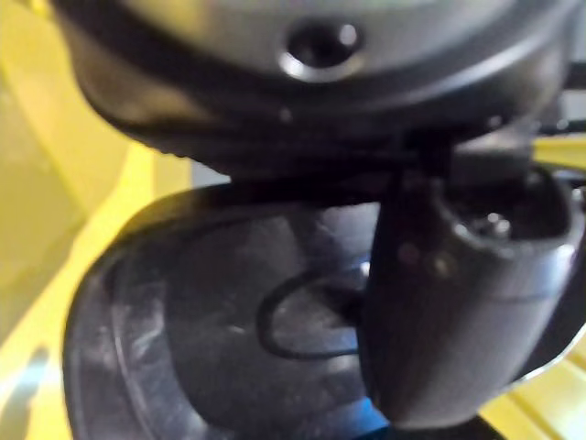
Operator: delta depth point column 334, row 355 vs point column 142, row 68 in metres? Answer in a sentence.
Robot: The front-to-back separation from point column 142, row 68 back to point column 334, row 355 is 0.071m.
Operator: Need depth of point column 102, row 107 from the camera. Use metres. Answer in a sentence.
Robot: From where the picture was taken, point column 102, row 107 is about 0.053m away.
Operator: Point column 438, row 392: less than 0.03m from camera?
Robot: Nope.
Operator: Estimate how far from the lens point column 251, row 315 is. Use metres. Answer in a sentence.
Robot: From the viewpoint of this photo, point column 251, row 315 is 0.107m away.
